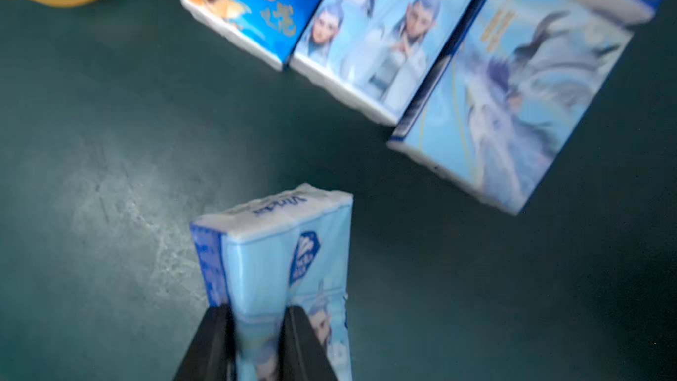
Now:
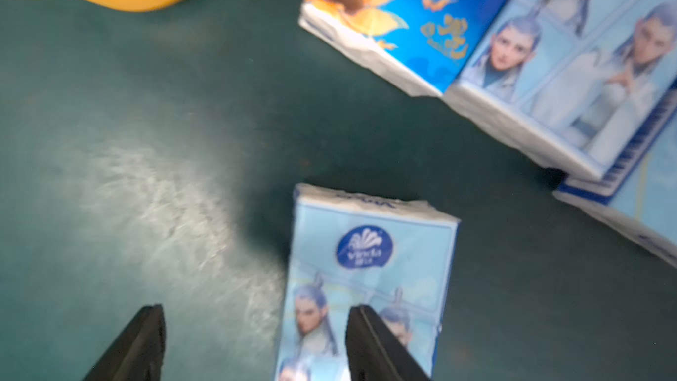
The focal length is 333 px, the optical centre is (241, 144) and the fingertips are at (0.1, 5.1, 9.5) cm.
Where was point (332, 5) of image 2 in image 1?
out of view
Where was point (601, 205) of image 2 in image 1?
[402, 144]
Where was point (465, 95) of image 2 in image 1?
[300, 63]
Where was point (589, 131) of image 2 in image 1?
[382, 86]
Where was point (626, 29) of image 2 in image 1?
[400, 12]
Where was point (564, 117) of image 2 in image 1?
[363, 76]
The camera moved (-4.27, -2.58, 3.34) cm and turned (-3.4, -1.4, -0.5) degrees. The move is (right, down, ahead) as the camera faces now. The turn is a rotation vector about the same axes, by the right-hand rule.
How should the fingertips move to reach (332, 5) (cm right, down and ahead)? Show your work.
In image 1: out of view, so can't triangulate
Depth by eye ≈ 10.6 cm
Right of the camera ≈ 2.9 cm
Down from the camera ≈ -4.1 cm
Offset = (right, down, depth) − fingertips = (2.9, -4.1, 10.6) − (0.1, 5.1, 9.5) = (2.8, -9.2, 1.1) cm
Would closing now pinch that exact spot? no
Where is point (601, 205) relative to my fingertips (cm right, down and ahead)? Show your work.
In image 1: (402, 144)
Lens distortion: small
With the camera's turn undone = (402, 144) rotated by (3.4, 1.4, 0.5) degrees = (413, 126)
Disparity in x = 413 − 601 = -188 px
Pixels from centre = 413 − 241 = 172 px
Depth = (focal length × move right − pixels from centre × move ahead) ÷ disparity = (333 × (-4.27) − 172 × 3.34) ÷ (-188) = (-1421.91 − 574.48) ÷ (-188) = -1996.39 ÷ (-188) = 10.6 cm
Right of the camera = (x − centre x) × depth ÷ focal length = (601 − 241) × 10.6 ÷ 333 = 11.5 cm
Down from the camera = (y − centre y) × depth ÷ focal length = (205 − 144) × 10.6 ÷ 333 = 1.9 cm
Offset = (right, down, depth) − fingertips = (11.5, 1.9, 10.6) − (0.1, 5.1, 9.5) = (11.4, -3.2, 1.1) cm
Would closing now pinch that exact spot? no
